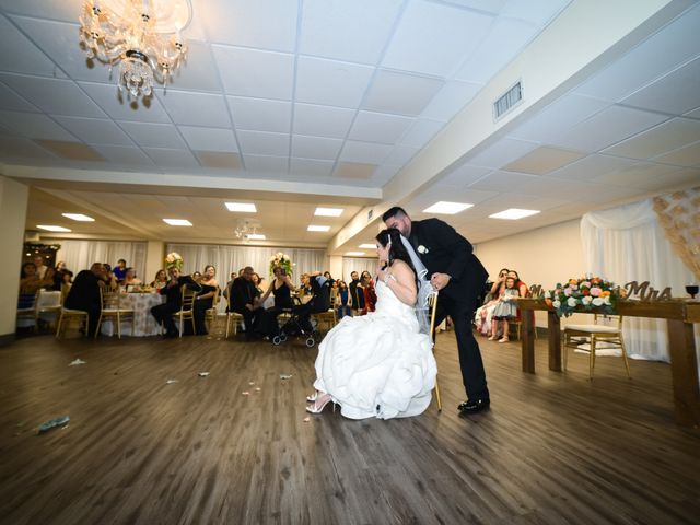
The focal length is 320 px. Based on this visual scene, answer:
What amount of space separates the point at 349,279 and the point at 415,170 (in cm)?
1035

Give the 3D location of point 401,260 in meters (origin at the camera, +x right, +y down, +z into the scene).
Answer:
(0.40, -0.01, 2.44)

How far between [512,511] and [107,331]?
7.47 metres

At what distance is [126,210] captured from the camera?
852 centimetres

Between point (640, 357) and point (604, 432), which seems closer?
point (604, 432)

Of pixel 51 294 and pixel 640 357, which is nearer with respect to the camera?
pixel 640 357

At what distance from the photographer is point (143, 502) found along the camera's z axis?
1333 mm

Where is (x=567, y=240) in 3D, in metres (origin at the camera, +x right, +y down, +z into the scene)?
(5.16, -0.53, 7.57)

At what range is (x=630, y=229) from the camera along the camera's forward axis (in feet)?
19.1

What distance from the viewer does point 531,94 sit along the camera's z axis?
2.71 metres

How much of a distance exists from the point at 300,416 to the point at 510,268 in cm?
895

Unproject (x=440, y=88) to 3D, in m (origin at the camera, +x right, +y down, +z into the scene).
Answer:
(0.91, -1.76, 3.22)

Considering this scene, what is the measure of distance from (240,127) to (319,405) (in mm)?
3453

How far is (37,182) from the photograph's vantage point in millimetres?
5609

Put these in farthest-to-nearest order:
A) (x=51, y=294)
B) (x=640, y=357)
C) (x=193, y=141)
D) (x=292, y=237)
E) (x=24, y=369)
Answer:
1. (x=292, y=237)
2. (x=51, y=294)
3. (x=640, y=357)
4. (x=193, y=141)
5. (x=24, y=369)

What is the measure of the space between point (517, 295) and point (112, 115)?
765 cm

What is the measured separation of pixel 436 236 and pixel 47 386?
3730 mm

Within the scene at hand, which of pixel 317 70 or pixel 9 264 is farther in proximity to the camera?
pixel 9 264

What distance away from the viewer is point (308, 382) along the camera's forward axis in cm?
324

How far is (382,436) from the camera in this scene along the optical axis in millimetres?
2002

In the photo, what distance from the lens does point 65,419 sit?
216 centimetres

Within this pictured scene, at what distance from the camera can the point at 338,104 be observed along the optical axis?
3510 millimetres

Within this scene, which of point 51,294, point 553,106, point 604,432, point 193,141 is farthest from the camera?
point 51,294
